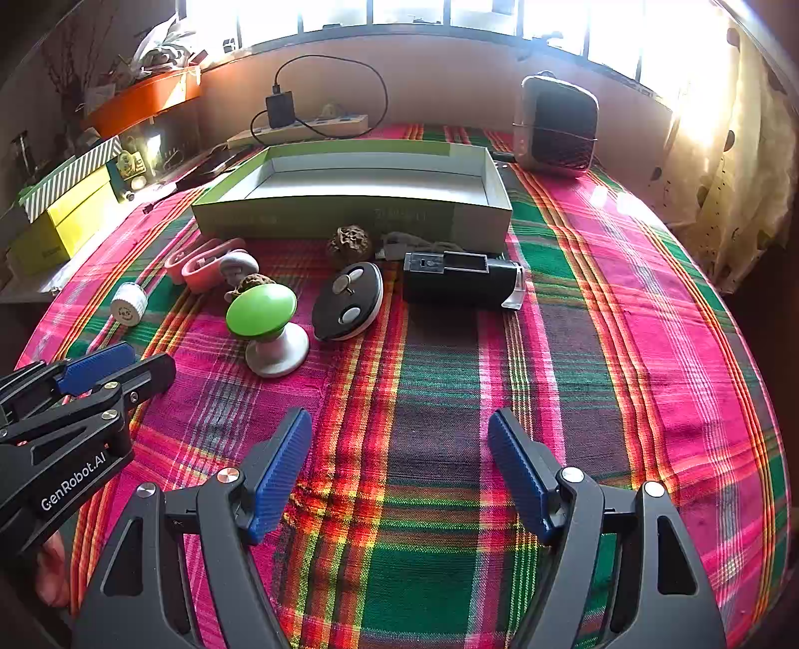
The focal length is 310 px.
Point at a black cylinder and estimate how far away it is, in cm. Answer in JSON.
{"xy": [461, 279], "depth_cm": 15.4}
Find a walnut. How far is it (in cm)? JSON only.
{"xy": [254, 282], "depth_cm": 13.8}
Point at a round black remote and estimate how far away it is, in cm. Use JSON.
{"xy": [350, 300], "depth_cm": 14.2}
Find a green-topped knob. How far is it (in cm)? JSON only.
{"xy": [261, 310], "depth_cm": 12.1}
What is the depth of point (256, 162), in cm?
26.4
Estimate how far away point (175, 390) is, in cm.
12.8
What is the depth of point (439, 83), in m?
0.42
